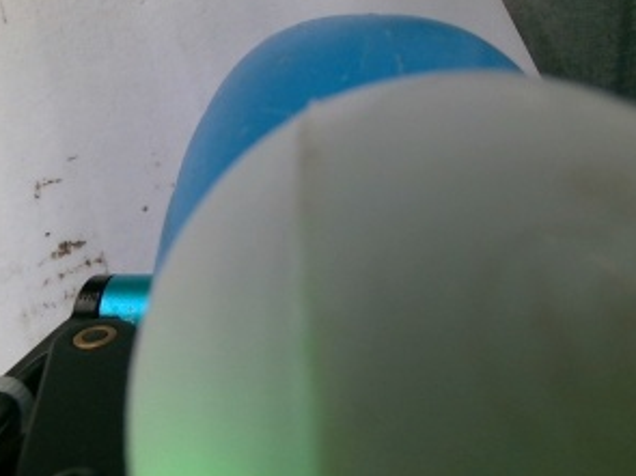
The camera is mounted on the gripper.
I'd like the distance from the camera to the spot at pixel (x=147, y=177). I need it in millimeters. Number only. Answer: 216
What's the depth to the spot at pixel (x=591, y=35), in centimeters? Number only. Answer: 29.7
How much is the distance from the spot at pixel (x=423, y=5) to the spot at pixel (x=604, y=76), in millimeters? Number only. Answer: 140
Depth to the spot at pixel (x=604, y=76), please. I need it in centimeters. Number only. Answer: 29.2
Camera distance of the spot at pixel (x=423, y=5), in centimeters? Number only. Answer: 23.1
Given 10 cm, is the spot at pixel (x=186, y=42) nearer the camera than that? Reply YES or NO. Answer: NO.
